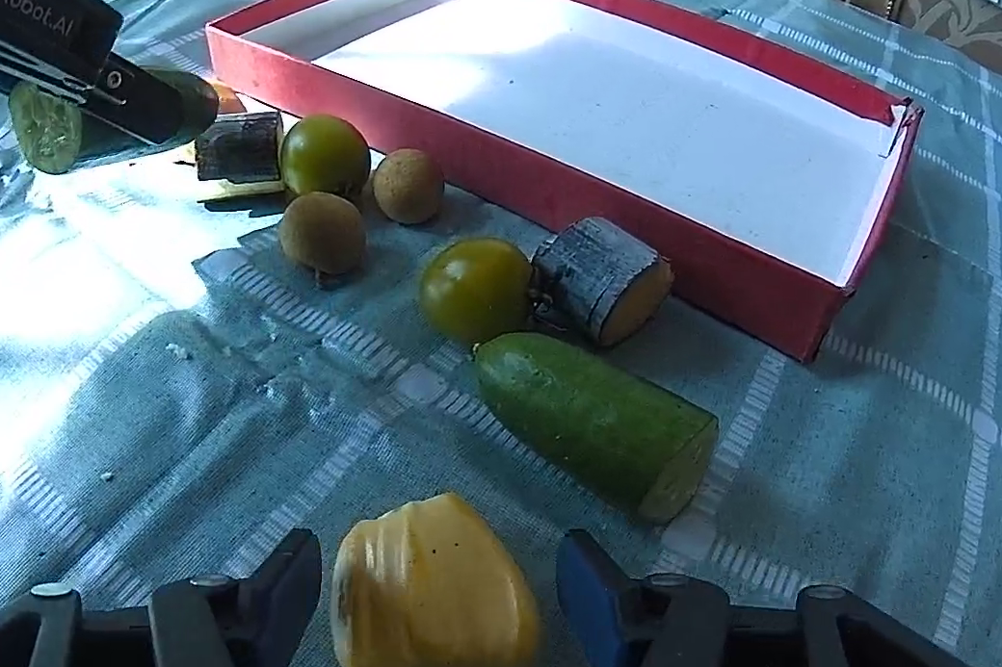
Query: If a photographer sorted just the green tomato seen at (473,292) and the yellow jackfruit pod seen at (435,623) into near and far layers, would the green tomato seen at (473,292) go in the foreground or the background?
Result: The background.
Query: Suppose a cable pulls the yellow jackfruit pod seen at (435,623) and the green tomato seen at (473,292) toward the lens at the same speed. Does the yellow jackfruit pod seen at (435,623) arrive first?
Result: Yes.
Query: A curtain is raised over the photo from its bottom edge. Which of the green tomato seen at (473,292) or the yellow jackfruit pod seen at (435,623) gets covered first?
Result: The yellow jackfruit pod.
Query: A caption banner slides in from one edge of the photo. From which edge, top or bottom, must it come to cover the green tomato seen at (473,292) before the yellow jackfruit pod seen at (435,623)?
Result: Top.
